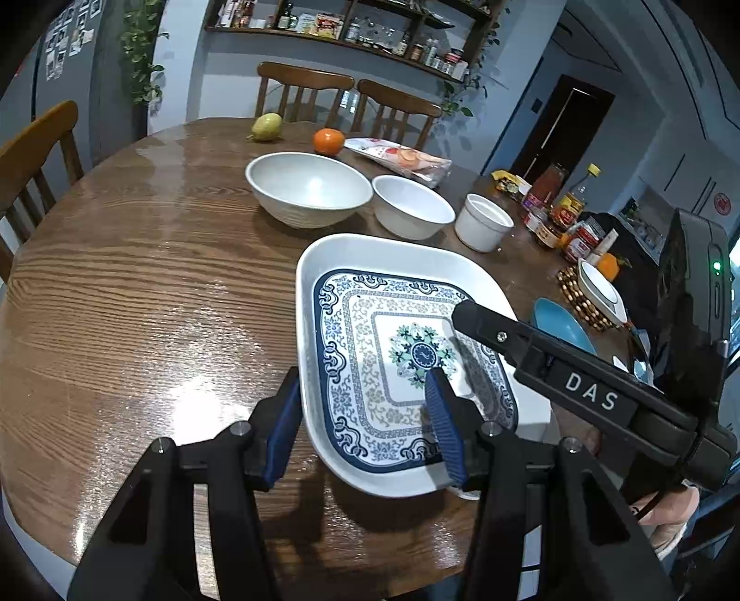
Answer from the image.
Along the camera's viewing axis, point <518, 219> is 622 millimetres out.
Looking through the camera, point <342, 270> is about 171 millimetres away.
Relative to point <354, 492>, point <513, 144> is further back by 2693 millimetres.
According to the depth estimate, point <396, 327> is 160 millimetres from the camera.
